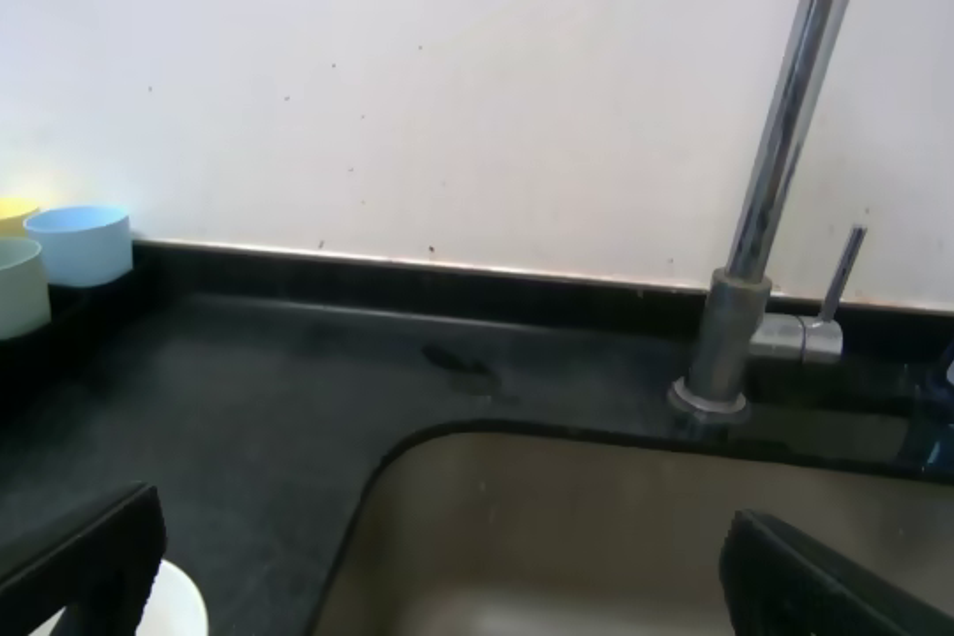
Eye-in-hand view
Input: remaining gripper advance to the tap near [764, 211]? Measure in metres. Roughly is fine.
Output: Approximately 0.27 m.
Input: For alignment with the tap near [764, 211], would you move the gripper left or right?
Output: Right.
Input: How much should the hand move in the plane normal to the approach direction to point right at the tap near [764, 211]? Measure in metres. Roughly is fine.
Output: Right: 0.19 m, down: 0.03 m.
